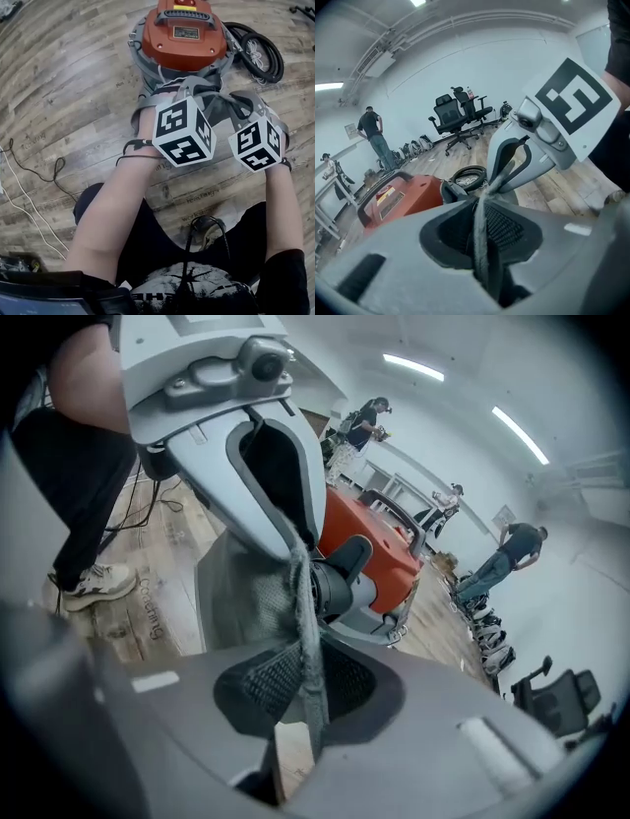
Between the point at (198,506) and the point at (191,608), the greater distance from the camera belongs to the point at (198,506).
From the lens, the point at (426,598) is about 1.3m away.
The point at (449,606) has a depth from the camera of 1.5m.
Of the point at (416,495) and the point at (407,442), the one farther from the camera is the point at (407,442).
